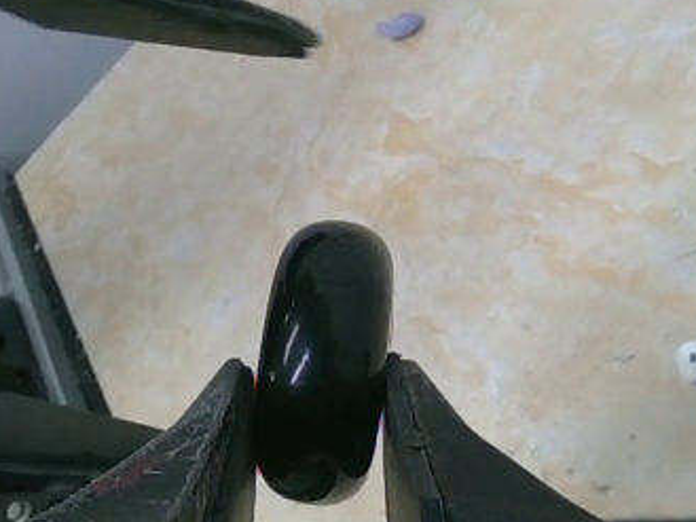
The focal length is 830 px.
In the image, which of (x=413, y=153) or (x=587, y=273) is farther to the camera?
(x=413, y=153)

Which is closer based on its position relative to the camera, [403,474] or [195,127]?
[403,474]

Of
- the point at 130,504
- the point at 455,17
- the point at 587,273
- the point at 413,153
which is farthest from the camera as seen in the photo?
the point at 455,17

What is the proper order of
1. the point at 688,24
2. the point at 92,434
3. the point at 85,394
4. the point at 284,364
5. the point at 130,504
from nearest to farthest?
the point at 130,504 < the point at 284,364 < the point at 92,434 < the point at 688,24 < the point at 85,394

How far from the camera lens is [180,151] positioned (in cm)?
59.1

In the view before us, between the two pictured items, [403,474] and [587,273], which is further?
[587,273]

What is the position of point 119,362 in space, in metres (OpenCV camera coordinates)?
(-0.144, 0.064, 0.523)

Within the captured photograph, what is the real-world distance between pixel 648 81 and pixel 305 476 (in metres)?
0.33

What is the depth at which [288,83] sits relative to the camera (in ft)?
1.83

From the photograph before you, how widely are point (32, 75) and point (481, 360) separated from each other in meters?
0.55

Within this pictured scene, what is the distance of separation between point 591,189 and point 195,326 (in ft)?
0.80

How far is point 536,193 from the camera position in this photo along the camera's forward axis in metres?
0.40

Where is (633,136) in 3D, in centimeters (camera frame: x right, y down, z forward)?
(13.4, -5.9, 38.8)

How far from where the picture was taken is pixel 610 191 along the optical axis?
381 millimetres

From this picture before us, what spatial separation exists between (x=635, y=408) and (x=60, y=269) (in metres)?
0.43

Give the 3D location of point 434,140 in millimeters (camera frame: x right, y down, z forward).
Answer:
(48, -66, 457)

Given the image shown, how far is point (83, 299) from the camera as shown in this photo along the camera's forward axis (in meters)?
0.58

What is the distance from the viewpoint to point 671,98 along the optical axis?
385 millimetres

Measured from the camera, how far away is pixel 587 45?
0.43 metres

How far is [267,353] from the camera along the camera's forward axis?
0.422 ft

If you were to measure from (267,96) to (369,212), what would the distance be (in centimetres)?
15.0

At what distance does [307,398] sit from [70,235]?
53.8 cm

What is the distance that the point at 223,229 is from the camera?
0.53 m
